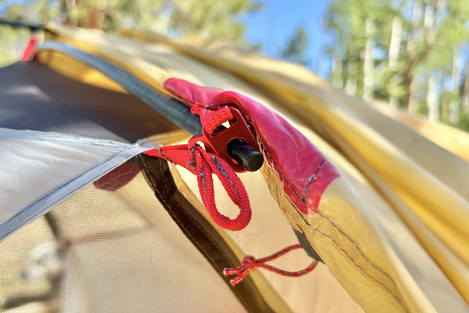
1. Let's figure out how wide the gray tent pole at <156, 101> is. (in centimetres) A rough figure will do. Digits only.
1
2. Would you say the gray tent pole at <156, 101> or the red cord loop at <206, 181> is farther from the camera?
gray tent pole
3. Could you tell me how long the red cord knot at <260, 263> is in the real world in centimetres? A rough figure will do. Digits only.
4
4. what's the real distance the red cord knot at <260, 263> to the red plastic buckle at <225, 138>
(in centimetres) A rough figure will do. Digits only.
6
